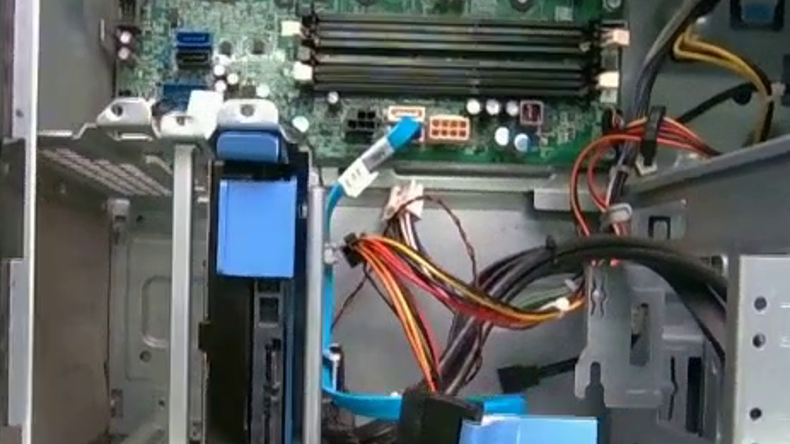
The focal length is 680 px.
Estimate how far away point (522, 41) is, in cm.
32.5
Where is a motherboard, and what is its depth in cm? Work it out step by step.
Pixel: (348, 0)
Endpoints: (118, 21), (621, 21)
Apparent size = 621 - 118 = 503 px
Actual size ~ 24.0 cm
Depth = focal length * actual size / apparent size = 680 * 24.0 / 503 = 32.4 cm
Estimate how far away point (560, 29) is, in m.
0.323
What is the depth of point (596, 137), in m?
0.330
